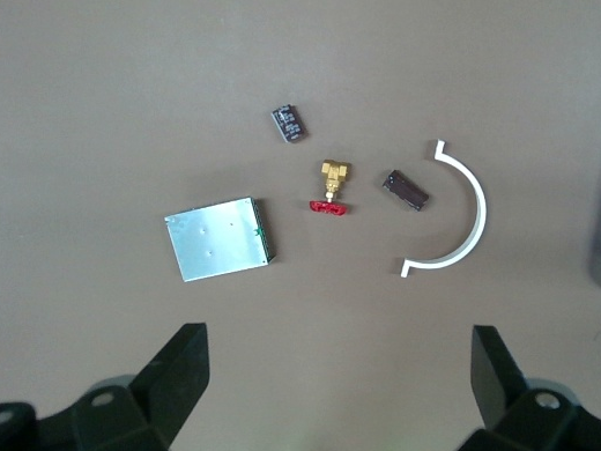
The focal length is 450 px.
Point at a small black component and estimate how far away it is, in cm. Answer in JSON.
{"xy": [395, 184], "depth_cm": 61.7}
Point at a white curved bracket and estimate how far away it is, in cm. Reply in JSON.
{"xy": [445, 261], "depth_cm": 62.4}
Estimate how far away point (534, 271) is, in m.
0.640
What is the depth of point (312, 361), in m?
0.682
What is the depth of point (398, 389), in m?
0.679
